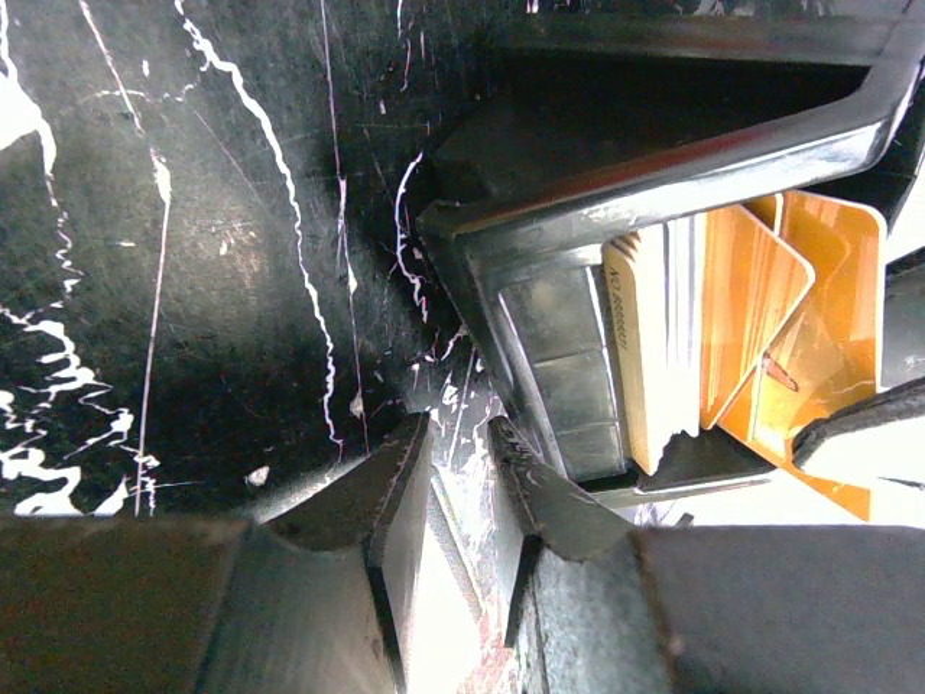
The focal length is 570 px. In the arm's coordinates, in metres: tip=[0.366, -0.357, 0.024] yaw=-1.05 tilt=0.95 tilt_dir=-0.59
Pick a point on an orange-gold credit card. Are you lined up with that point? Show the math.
Orange-gold credit card: pixel (756, 278)
Spot straight below the gripper: (429, 411)
Error right in the image ≈ 0.030 m
Error up in the image ≈ 0.047 m
Image right, in the arm's axes = (cos(yaw), sin(yaw)) = (cos(-1.05), sin(-1.05)) = (0.498, -0.867)
Image up, in the arm's axes = (-sin(yaw), cos(yaw)) = (0.867, 0.498)
Move = error right · image right + error up · image up = 0.030 · (0.498, -0.867) + 0.047 · (0.867, 0.498) = (0.056, -0.003) m
Goal = tip + move = (0.366, -0.357) + (0.056, -0.003) = (0.422, -0.360) m
Length of the move = √(0.056² + (-0.003)²) = 0.056 m
Lined up (within 0.02 m)? 0.056 ≥ 0.02, so no
